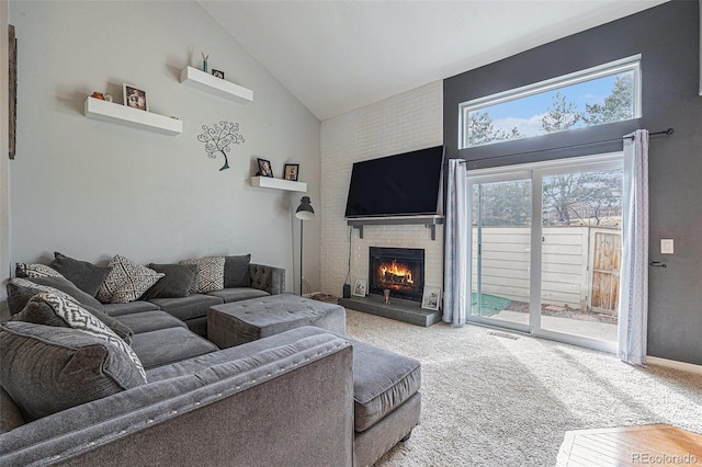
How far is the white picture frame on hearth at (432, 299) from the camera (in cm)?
418.8
